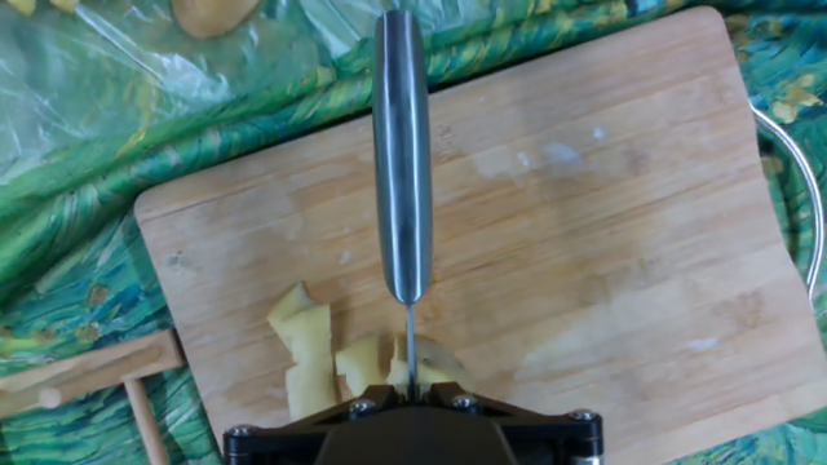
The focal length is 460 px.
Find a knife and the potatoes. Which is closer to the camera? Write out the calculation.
Knife: at (402, 155), depth ~ 13.7 cm
Potatoes: at (339, 366), depth ~ 25.1 cm
Depths: 13.7 < 25.1
Closer: knife
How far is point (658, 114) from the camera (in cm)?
28.9
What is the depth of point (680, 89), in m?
0.291
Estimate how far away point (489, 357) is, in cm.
27.3
